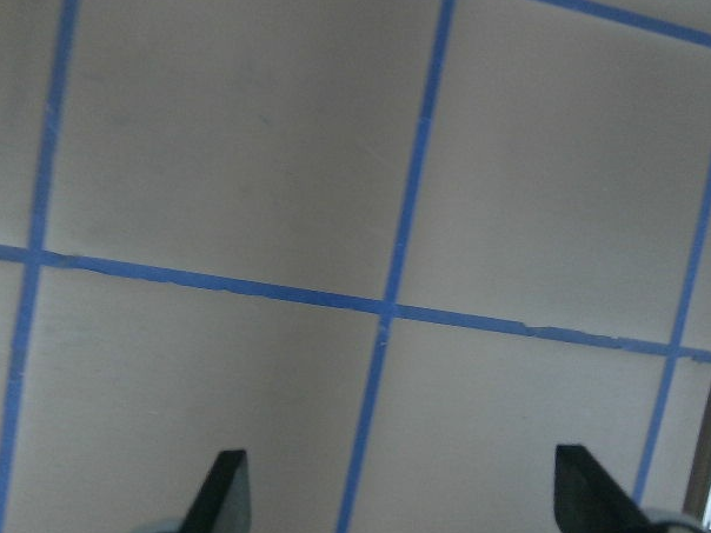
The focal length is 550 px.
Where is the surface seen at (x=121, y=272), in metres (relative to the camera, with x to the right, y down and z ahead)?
(-0.155, 0.004, 0.365)

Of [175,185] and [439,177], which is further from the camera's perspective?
[439,177]

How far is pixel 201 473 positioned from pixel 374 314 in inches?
6.58

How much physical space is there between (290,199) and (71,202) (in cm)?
14.1

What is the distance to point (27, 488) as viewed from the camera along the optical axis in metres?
0.37

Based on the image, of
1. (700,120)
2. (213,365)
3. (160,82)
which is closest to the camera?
(160,82)

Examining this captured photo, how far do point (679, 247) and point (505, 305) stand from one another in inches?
5.86

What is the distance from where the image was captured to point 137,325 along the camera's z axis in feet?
1.22

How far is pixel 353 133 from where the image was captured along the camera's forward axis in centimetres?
37.7

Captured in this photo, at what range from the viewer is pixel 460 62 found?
1.255 feet

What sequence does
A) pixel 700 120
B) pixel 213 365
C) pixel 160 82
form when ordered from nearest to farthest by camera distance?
pixel 160 82
pixel 213 365
pixel 700 120

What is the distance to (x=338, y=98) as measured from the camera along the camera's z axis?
1.223 ft

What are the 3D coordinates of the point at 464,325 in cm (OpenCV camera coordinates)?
(8.1, 4.4, 40.7)

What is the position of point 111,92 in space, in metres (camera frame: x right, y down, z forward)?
(-0.156, -0.112, 0.351)

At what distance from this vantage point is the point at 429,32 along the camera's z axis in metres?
0.38

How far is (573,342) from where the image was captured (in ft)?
1.39

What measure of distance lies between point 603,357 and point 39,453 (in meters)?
0.42

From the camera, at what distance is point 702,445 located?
450mm

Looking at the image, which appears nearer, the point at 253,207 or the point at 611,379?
the point at 253,207

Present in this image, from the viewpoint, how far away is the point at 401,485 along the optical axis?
1.361 ft

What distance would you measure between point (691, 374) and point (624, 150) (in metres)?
0.19

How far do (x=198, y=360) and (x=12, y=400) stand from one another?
12.3cm

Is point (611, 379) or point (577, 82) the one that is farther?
point (611, 379)
